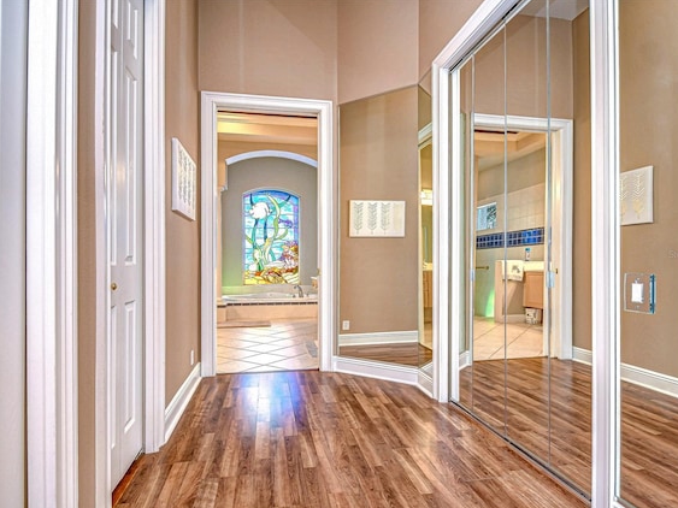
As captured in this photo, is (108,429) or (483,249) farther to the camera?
(483,249)

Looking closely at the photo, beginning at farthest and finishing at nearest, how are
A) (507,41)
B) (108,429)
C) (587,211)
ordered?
(507,41) → (587,211) → (108,429)

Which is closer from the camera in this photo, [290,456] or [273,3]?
[290,456]

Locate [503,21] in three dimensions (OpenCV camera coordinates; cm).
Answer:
(94, -133, 223)

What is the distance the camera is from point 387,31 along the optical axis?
3266 millimetres

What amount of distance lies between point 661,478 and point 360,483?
1119mm

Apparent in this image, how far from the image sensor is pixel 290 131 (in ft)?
22.1

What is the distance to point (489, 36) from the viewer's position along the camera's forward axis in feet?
7.73

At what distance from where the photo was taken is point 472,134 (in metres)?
2.57

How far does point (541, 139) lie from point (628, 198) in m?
0.64

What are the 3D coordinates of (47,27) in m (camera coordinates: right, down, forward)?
(-0.81, -0.63, 1.04)

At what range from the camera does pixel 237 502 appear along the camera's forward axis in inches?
61.6

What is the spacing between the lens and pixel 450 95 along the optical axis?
279 centimetres

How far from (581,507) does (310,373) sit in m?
2.21

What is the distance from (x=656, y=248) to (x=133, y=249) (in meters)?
2.20

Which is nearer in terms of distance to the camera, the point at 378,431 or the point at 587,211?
the point at 587,211

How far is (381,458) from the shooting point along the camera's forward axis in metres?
1.94

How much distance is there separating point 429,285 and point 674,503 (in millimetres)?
1813

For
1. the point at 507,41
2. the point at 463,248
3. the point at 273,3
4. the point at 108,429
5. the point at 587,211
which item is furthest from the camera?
the point at 273,3

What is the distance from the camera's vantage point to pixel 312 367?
360 centimetres

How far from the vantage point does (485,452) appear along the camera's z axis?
6.66ft

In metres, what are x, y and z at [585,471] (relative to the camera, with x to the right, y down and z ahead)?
(1.06, 0.93, 1.69)

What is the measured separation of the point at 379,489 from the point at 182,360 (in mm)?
1602
